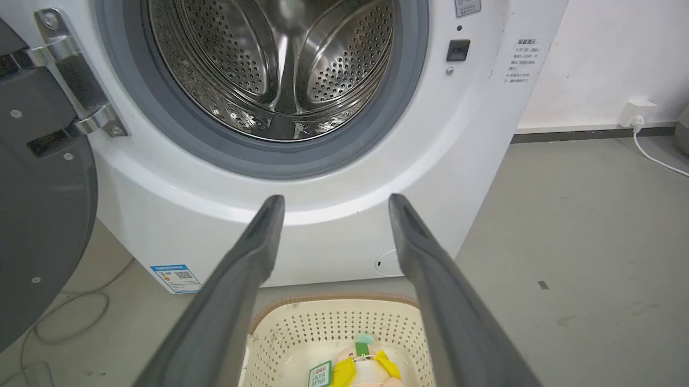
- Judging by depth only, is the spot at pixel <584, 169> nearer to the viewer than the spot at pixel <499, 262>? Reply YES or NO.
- NO
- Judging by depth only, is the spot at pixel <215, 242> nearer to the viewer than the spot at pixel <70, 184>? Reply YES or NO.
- NO
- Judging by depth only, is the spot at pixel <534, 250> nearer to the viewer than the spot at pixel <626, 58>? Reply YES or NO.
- YES
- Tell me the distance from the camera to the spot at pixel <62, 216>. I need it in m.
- 0.283 meters
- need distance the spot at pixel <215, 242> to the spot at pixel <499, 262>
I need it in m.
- 0.627 meters
